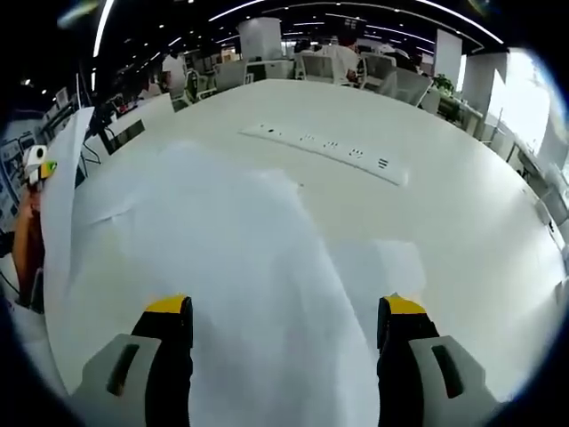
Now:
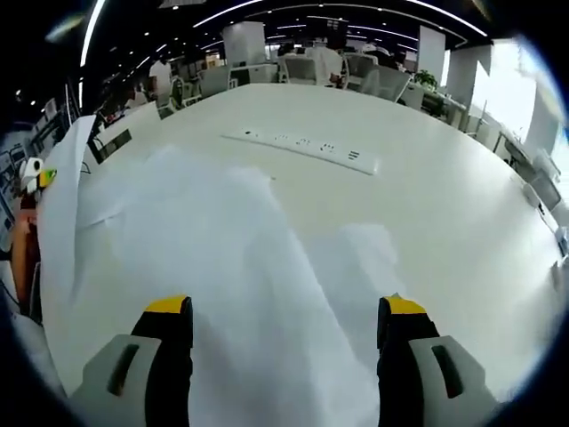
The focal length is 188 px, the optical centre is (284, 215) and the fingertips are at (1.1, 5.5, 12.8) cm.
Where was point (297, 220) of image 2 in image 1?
[325, 228]
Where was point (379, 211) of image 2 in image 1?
[408, 225]
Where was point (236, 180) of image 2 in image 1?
[257, 182]
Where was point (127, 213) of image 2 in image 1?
[137, 208]
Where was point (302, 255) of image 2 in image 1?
[330, 266]
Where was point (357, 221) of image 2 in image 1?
[386, 232]
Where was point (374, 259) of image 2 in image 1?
[402, 273]
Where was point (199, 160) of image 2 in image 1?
[217, 158]
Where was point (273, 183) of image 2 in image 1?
[301, 190]
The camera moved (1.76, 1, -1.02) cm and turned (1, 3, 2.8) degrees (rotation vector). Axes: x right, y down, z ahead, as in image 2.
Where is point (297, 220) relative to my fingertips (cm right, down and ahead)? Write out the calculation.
Match in image 1: (325, 228)
Lens distortion: small
Without the rotation = (325, 228) rotated by (-1, -3, -2.8) degrees = (316, 229)
Parallax in x = 316 - 297 = 19 px
Pixels from centre = 316 - 284 = 32 px
Depth = (focal length * move right - pixels from centre * move ahead) / parallax = (188 * 1.76 - 32 * (-1.02)) / 19 = (330.88 - (-32.64)) / 19 = 363.52 / 19 = 19.1 cm
Right of the camera = (x - centre x) * depth / focal length = (297 - 284) * 19.1 / 188 = 1.3 cm
Down from the camera = (y - centre y) * depth / focal length = (220 - 215) * 19.1 / 188 = 0.5 cm
From the fingertips = (right, down, depth) - fingertips = (1.3, 0.5, 19.1) - (1.1, 5.5, 12.8) = (0.2, -5.0, 6.3) cm
Between the fingers? no
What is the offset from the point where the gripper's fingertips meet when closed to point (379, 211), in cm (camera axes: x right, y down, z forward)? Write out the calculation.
Match in image 1: (408, 225)
Lens distortion: too large to triangulate
Depth ~ 18.7 cm
Right of the camera ~ 10.3 cm
Down from the camera ~ -0.5 cm
From the fingertips = (right, down, depth) - fingertips = (10.3, -0.5, 18.7) - (1.1, 5.5, 12.8) = (9.2, -6.0, 5.9) cm
Between the fingers? no
